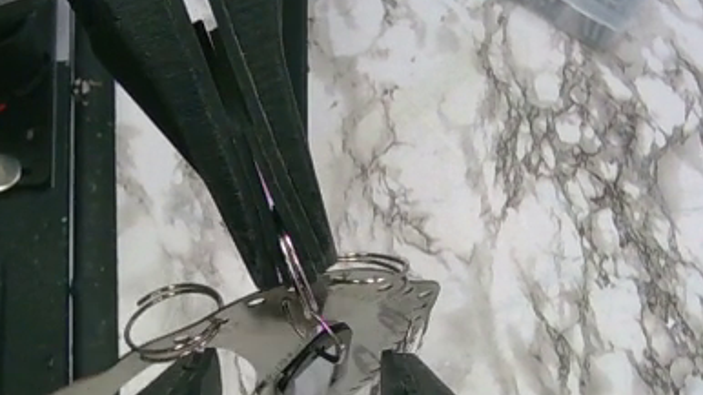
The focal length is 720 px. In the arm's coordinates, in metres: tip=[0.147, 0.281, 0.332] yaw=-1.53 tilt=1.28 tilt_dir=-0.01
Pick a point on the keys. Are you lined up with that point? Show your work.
Keys: pixel (250, 332)
Where the gripper would land if lowered vertically: (297, 371)
Offset right in the image ≈ -0.010 m
Offset up in the image ≈ 0.007 m
Image right, in the arm's axes = (cos(yaw), sin(yaw)) = (cos(-1.53), sin(-1.53)) = (0.041, -0.999)
Image up, in the arm's axes = (-sin(yaw), cos(yaw)) = (0.999, 0.041)
Move = offset right · image right + offset up · image up = -0.010 · (0.041, -0.999) + 0.007 · (0.999, 0.041) = (0.007, 0.010) m
Target = tip + move = (0.147, 0.281) + (0.007, 0.010) = (0.154, 0.291) m
Length of the move = √(0.007² + 0.010²) = 0.012 m
Lined up (within 0.02 m)? 0.012 < 0.02, so yes
